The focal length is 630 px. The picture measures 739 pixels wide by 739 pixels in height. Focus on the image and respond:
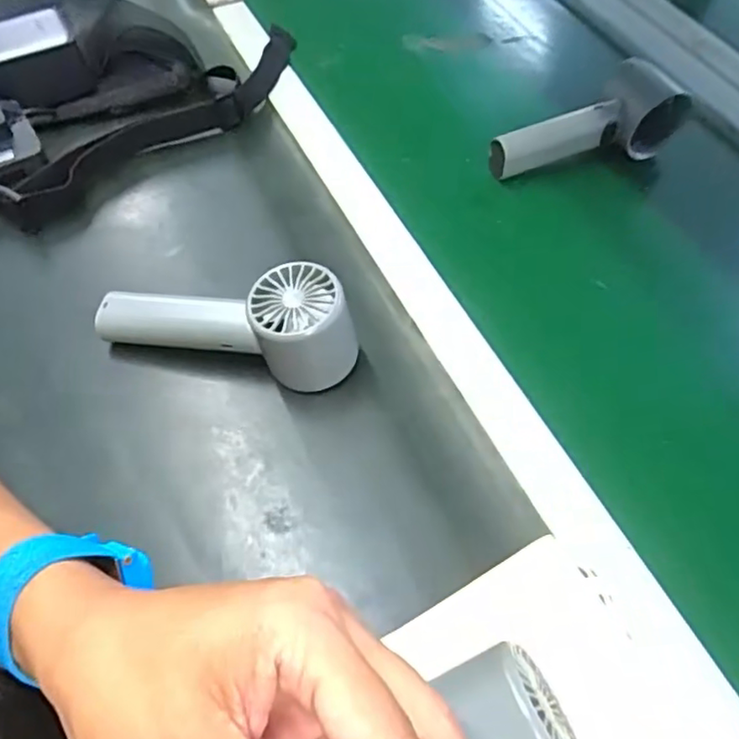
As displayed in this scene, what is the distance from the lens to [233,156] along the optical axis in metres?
0.50

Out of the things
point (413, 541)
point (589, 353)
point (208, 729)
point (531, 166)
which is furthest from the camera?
point (531, 166)

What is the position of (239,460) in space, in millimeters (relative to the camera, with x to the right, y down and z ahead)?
(-74, 52, 360)

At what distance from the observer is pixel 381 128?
2.402 ft

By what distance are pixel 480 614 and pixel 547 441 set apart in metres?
0.11

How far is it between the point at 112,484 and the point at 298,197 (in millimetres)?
244

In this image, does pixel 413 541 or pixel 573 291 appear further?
pixel 573 291

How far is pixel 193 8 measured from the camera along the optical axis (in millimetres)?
604

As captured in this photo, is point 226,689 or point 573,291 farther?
point 573,291

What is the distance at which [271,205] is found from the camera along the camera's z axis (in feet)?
1.55

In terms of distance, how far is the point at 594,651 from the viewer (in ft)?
0.97

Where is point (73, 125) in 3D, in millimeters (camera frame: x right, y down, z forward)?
(-238, -197, 505)

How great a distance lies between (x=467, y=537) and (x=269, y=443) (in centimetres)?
12.4

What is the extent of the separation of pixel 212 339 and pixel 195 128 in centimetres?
21.8

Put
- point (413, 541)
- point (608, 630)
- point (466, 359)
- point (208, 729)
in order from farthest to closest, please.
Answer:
point (466, 359) → point (413, 541) → point (608, 630) → point (208, 729)

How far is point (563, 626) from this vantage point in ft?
0.99

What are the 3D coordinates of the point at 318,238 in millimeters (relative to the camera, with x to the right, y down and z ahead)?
(-37, -94, 453)

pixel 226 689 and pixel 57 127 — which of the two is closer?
pixel 226 689

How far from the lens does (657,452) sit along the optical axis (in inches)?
17.49

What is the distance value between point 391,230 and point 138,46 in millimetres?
290

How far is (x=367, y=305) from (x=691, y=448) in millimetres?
248

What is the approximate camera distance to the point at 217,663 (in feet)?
0.52

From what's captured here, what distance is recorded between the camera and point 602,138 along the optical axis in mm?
485
